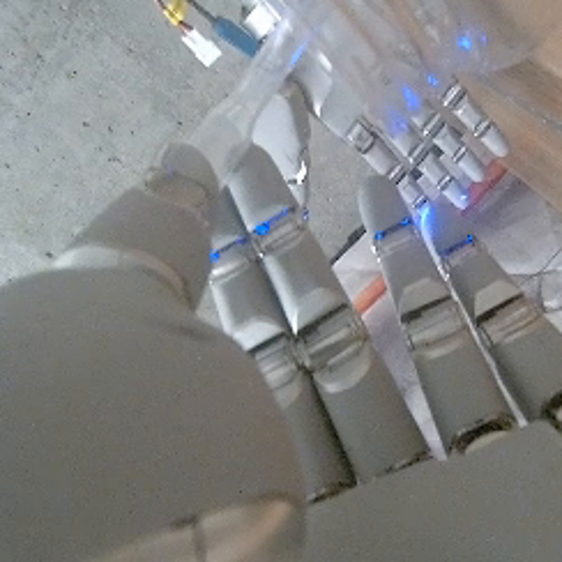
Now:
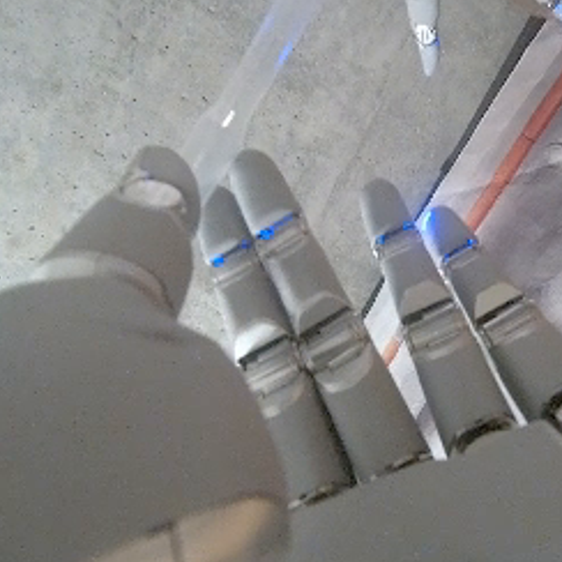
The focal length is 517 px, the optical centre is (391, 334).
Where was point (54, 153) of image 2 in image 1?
out of view
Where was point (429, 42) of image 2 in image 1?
hidden
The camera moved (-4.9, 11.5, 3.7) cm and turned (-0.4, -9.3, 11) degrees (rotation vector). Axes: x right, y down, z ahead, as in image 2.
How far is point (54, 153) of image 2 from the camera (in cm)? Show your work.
In image 1: out of view, so can't triangulate
Estimated depth ≈ 72.0 cm
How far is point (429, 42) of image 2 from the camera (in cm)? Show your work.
In image 1: hidden, so can't triangulate
Estimated depth ≈ 36.3 cm
